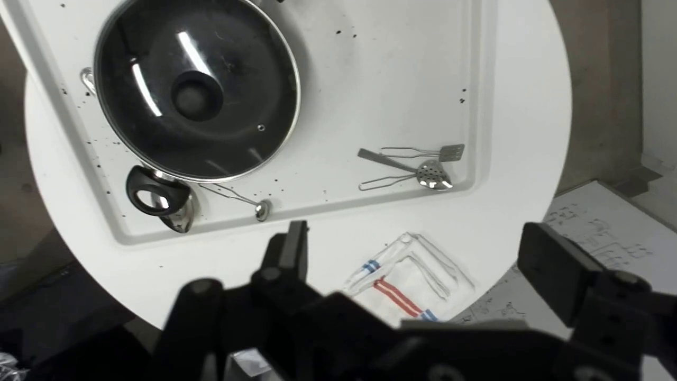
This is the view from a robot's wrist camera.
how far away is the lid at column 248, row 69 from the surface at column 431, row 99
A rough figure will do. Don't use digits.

twenty-eight centimetres

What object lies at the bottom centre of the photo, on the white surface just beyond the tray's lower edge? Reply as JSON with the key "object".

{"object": "folded cloth"}

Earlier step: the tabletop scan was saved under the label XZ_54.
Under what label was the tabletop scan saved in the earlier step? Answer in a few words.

Label XZ_54

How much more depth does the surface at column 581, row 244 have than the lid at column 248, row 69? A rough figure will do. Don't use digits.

fifty-eight centimetres

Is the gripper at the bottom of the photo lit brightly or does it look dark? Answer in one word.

Dark

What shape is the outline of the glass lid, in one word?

Round

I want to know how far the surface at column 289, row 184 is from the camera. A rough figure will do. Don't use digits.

sixty-four centimetres

